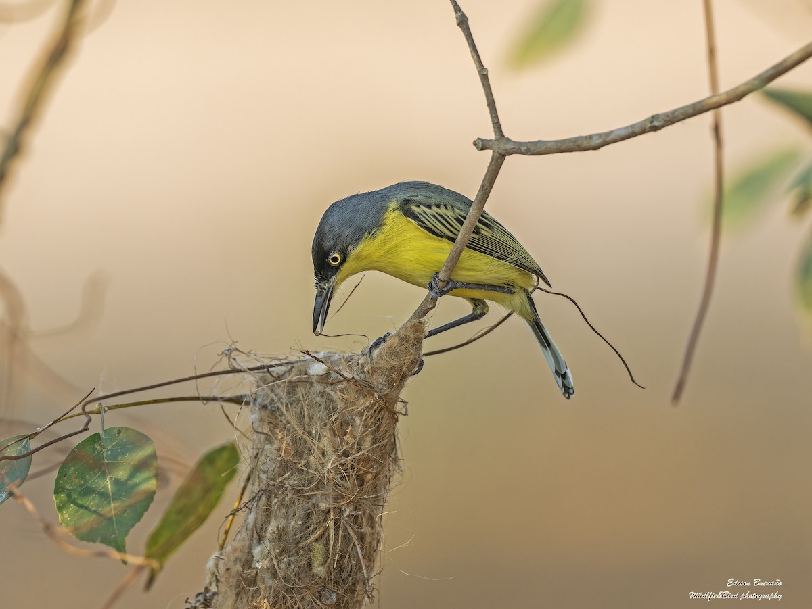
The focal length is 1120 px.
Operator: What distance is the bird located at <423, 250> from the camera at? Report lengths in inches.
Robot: 11.9 in
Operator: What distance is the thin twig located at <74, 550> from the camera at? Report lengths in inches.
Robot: 9.4 in
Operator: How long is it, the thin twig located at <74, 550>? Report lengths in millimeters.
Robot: 34 mm
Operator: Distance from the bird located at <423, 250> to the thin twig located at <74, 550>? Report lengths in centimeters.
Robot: 11.9 cm
